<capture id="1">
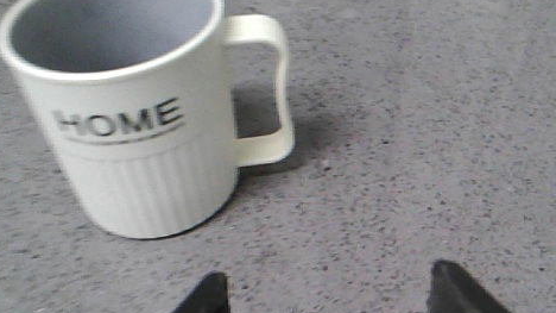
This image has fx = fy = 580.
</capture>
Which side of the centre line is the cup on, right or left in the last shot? left
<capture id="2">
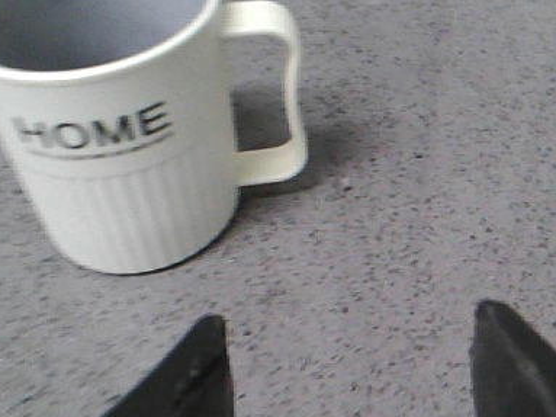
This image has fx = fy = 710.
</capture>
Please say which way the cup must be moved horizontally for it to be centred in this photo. right
